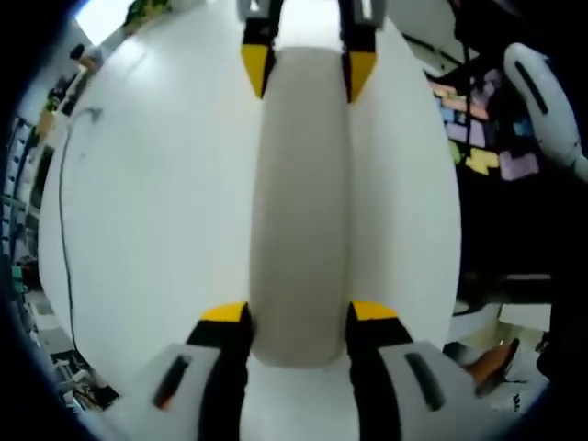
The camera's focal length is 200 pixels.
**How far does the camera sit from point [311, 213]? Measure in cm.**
9.7 centimeters or so.

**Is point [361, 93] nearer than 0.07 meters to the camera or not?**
No.

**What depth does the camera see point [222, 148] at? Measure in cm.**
It's about 14.9 centimeters away.

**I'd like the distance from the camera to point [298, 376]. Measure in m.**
0.118 meters.

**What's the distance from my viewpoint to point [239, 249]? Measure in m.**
It's 0.136 meters away.

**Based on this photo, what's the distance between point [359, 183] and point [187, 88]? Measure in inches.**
Close to 9.0 inches.

